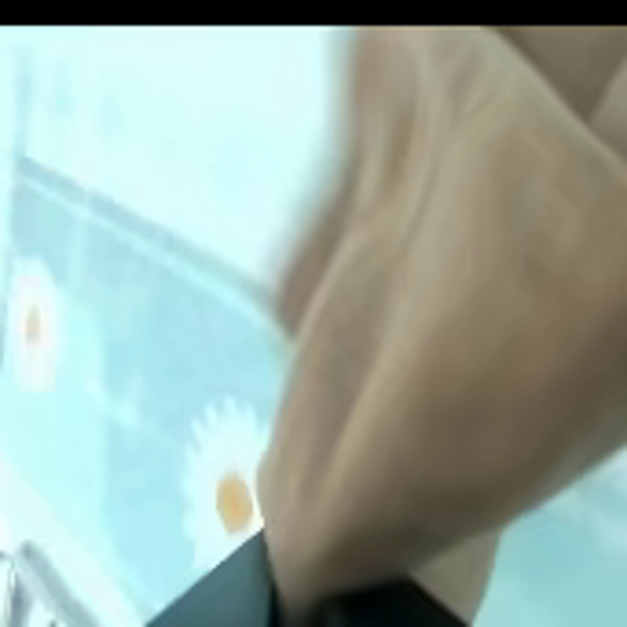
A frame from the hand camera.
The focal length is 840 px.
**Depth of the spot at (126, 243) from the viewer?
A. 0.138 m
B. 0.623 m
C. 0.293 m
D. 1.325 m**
B.

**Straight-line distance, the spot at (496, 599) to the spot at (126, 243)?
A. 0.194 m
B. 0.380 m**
B.

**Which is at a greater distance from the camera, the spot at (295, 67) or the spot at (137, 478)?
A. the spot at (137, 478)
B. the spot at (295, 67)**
A.

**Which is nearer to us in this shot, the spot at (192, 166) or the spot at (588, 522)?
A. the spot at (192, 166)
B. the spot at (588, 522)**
B.

